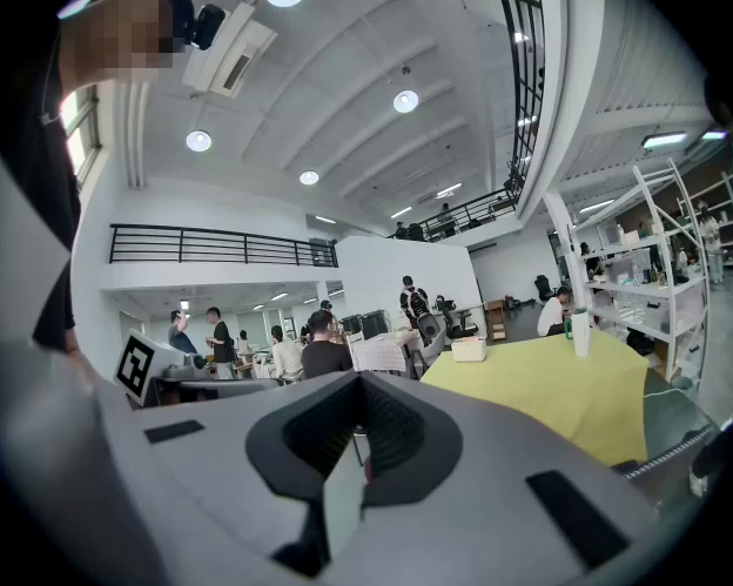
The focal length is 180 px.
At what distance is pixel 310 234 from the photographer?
688.8cm

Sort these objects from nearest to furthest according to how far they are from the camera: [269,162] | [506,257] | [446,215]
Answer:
1. [269,162]
2. [506,257]
3. [446,215]

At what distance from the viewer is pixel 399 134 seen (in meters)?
4.61

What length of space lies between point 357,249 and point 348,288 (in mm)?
1359

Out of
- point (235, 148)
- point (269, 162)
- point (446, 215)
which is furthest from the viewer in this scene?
point (446, 215)

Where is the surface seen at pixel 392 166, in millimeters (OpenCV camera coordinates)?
(1076, -5000, 6009)

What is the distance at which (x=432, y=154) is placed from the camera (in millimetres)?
5538

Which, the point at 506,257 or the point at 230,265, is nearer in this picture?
the point at 230,265

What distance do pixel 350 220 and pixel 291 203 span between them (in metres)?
2.95

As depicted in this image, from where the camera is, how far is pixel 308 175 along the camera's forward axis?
4.22 metres

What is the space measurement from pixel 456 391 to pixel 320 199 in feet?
23.98

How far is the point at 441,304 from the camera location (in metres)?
3.29

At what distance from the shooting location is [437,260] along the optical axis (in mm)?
4197

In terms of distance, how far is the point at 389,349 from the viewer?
2.13m

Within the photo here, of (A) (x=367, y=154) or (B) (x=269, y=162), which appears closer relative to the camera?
(B) (x=269, y=162)

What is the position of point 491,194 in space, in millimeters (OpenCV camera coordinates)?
(4042, -3112, 4528)

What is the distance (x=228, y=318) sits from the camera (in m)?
6.82

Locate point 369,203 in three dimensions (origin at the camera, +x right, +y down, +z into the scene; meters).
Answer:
(0.159, -4.369, 8.054)

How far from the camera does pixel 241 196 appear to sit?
3932 mm

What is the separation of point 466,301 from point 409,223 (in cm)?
674.4

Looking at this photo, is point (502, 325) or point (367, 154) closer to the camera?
point (502, 325)

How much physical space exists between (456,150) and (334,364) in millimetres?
8249

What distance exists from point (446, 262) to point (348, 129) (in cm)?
494.0
